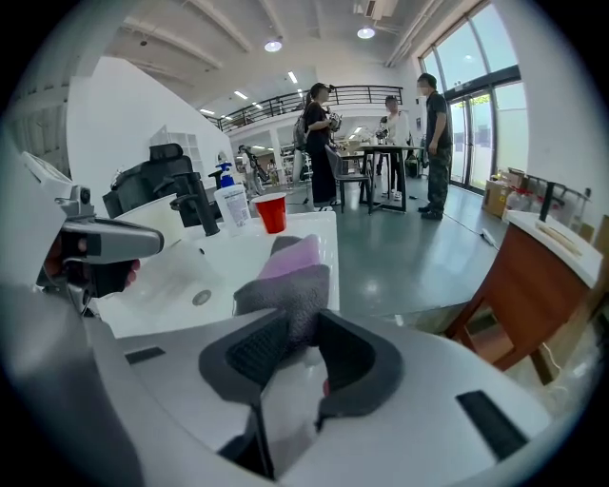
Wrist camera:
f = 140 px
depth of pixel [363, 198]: 189.7 cm
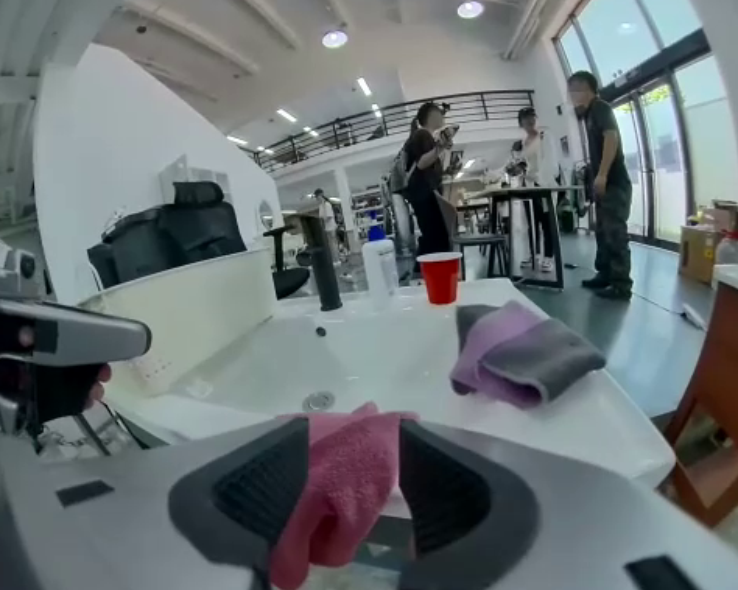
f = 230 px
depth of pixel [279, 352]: 43.0 cm
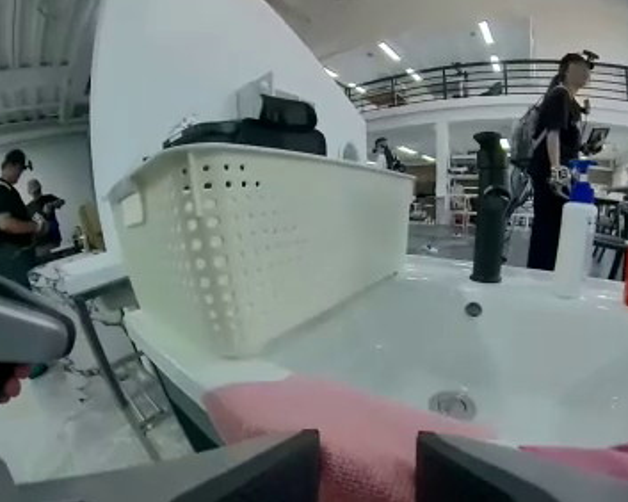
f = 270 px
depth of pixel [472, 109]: 467.6 cm
